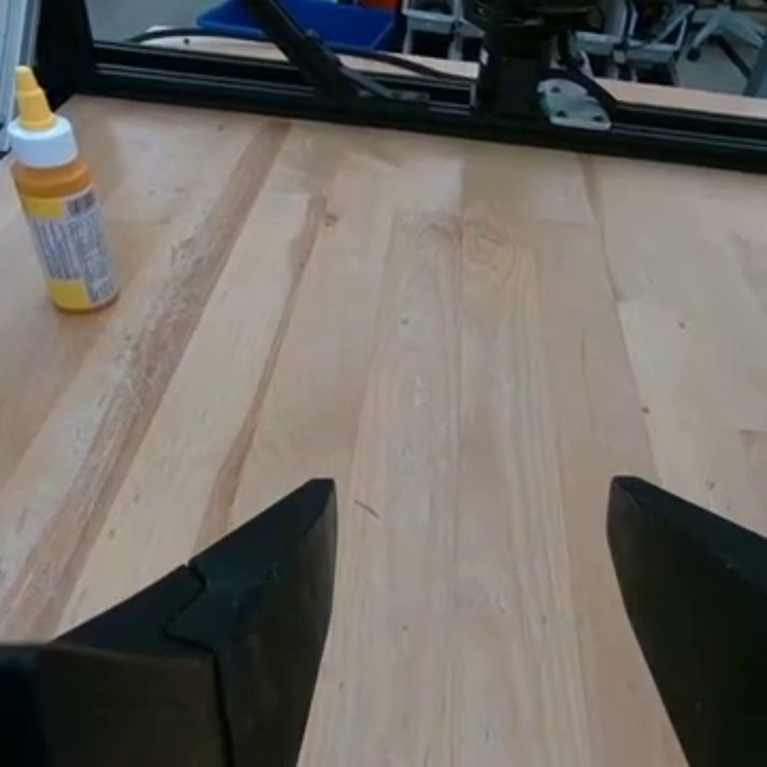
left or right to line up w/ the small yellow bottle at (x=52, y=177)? left
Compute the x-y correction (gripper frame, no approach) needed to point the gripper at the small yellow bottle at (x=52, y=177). left: 173 millimeters and up: 36 millimeters
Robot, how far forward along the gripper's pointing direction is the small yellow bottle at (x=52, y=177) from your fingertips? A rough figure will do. roughly 233 millimeters
